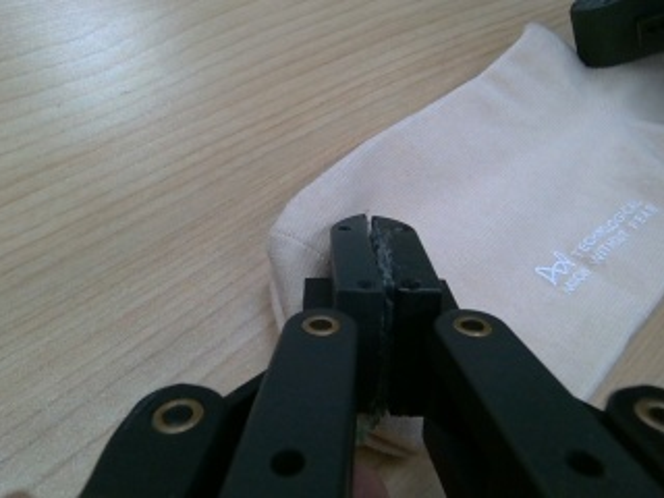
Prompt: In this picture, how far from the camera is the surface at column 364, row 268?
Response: 8.2 cm.

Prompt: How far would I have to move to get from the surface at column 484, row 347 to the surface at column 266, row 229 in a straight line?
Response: Just about 7.1 cm.

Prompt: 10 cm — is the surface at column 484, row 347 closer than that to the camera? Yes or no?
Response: yes

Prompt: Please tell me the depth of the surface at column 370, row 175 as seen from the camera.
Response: 11.6 cm.

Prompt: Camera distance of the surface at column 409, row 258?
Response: The camera is 8.6 cm from the surface at column 409, row 258.

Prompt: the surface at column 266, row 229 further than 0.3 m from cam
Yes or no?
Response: no

